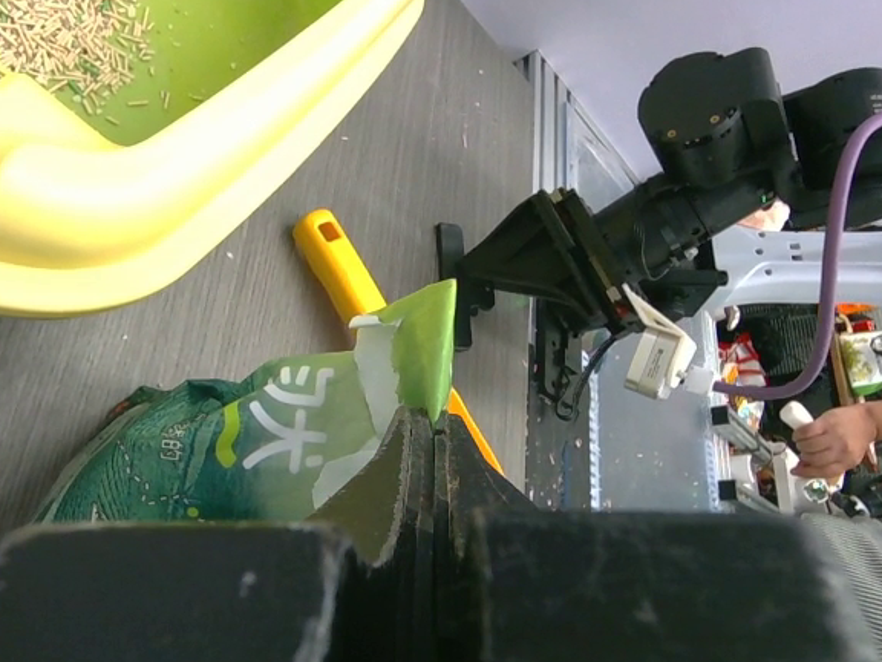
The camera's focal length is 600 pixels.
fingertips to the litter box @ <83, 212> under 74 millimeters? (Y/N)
N.
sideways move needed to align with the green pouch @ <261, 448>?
50 millimeters to the left.
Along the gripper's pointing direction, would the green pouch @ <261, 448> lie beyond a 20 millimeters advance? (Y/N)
N.
